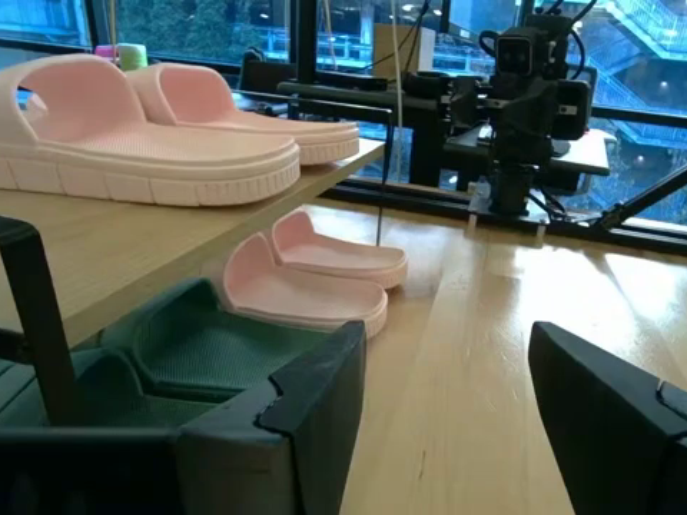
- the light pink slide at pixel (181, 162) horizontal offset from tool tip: 5.1 in to the left
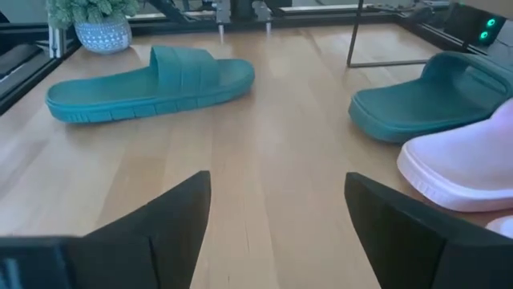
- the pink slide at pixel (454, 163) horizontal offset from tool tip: 6.4 in to the right
